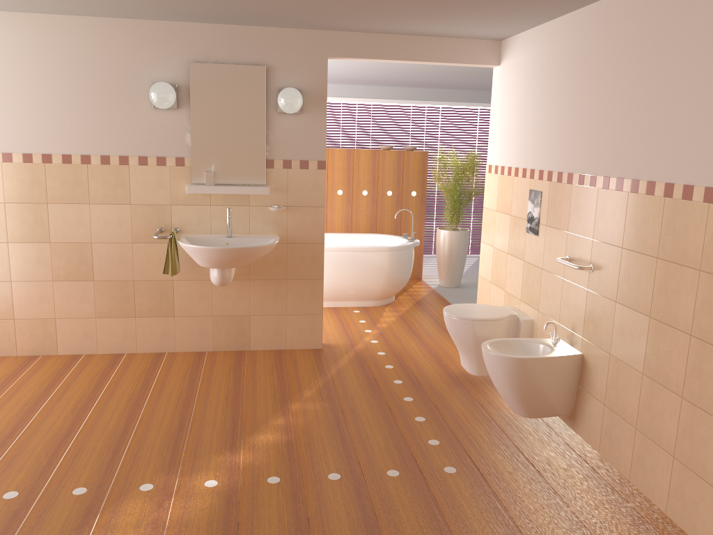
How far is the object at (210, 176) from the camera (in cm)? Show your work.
Edge pixels: (213, 163), (213, 185)
Actual size ≈ 15.0 cm
Size in the image = 185 − 163 = 22 px
Focal length ≈ 620 px
Depth = focal length × actual size ÷ size in the image = 620 × 15.0 ÷ 22 = 422.7 cm
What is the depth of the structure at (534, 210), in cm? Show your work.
Edge pixels: (535, 190), (531, 234)
Actual size ≈ 27.8 cm
Size in the image = √((535 − 531)² + (234 − 190)²) = 44 px
Depth = focal length × actual size ÷ size in the image = 620 × 27.8 ÷ 44 = 391.7 cm
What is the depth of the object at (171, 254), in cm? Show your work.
Edge pixels: (174, 231), (167, 274)
Actual size ≈ 29.3 cm
Size in the image = √((174 − 167)² + (274 − 231)²) = 44 px
Depth = focal length × actual size ÷ size in the image = 620 × 29.3 ÷ 44 = 412.9 cm
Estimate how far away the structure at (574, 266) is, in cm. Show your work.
Edge pixels: (556, 258), (593, 270)
Actual size ≈ 21.1 cm
Size in the image = √((593 − 556)² + (270 − 258)²) = 39 px
Depth = focal length × actual size ÷ size in the image = 620 × 21.1 ÷ 39 = 335.4 cm
